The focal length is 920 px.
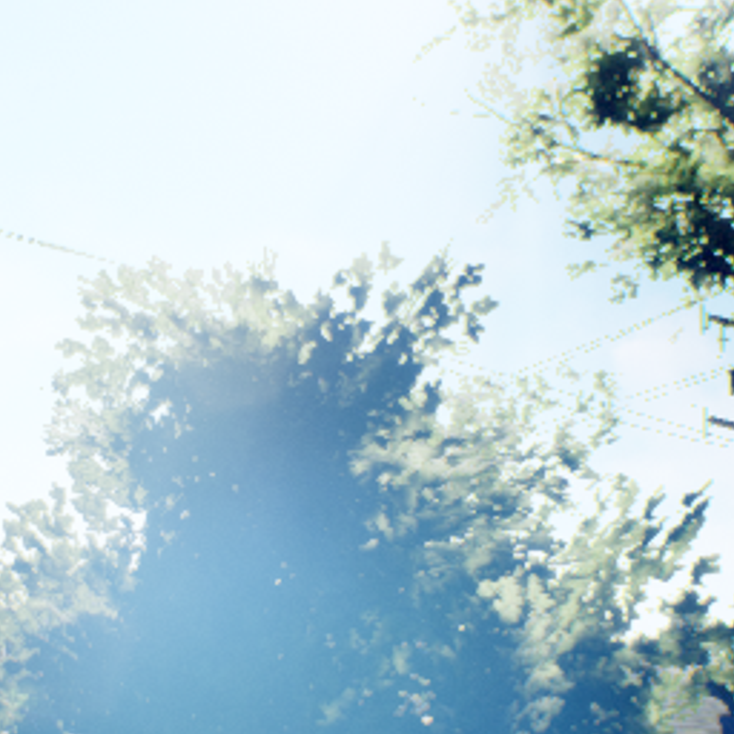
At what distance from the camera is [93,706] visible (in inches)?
172

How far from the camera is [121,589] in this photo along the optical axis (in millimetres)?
5519

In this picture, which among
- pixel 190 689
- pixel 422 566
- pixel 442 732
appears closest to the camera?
pixel 442 732

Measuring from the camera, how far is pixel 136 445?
17.5ft

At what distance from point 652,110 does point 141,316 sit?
17555mm

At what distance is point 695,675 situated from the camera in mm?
4677

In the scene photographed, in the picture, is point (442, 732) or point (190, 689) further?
point (190, 689)

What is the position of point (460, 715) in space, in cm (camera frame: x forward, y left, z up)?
(458, -43, -174)

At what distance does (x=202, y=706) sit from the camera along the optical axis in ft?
16.8

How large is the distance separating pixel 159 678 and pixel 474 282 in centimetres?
328

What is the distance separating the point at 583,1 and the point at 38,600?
16672 mm

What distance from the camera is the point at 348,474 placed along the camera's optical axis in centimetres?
585

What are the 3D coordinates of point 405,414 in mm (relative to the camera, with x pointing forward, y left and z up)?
(5621, -179, -313)

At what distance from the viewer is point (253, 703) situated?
509 centimetres

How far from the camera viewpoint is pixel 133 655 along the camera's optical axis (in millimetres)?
5233

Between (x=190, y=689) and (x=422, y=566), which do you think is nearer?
(x=190, y=689)

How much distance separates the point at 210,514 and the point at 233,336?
1.16m

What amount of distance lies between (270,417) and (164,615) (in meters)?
1.36

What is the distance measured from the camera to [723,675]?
4632 millimetres

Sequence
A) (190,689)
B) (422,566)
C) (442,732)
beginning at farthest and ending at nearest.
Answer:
(422,566) → (190,689) → (442,732)

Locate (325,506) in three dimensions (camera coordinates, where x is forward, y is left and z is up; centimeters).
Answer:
(557, 28, -86)

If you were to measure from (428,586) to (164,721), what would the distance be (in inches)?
79.3
